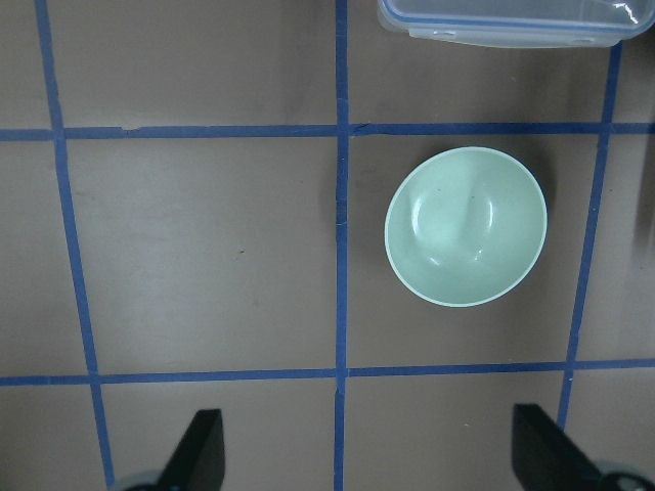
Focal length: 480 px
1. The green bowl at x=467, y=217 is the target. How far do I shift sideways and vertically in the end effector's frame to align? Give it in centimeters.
11.5 centimeters right and 5.2 centimeters up
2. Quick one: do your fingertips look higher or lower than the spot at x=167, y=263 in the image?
Lower
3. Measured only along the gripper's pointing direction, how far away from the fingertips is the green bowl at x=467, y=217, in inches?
About 11.4 inches
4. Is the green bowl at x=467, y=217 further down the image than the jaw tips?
No
